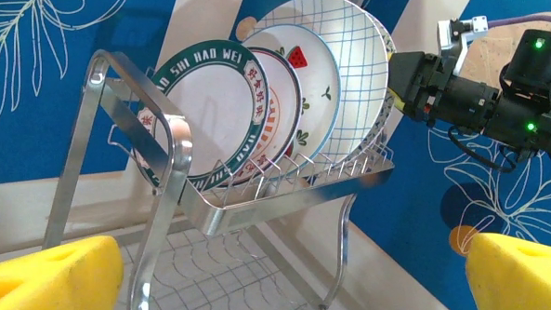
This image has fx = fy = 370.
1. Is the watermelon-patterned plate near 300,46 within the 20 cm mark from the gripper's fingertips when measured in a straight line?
No
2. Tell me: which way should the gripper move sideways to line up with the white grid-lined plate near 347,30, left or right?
Right
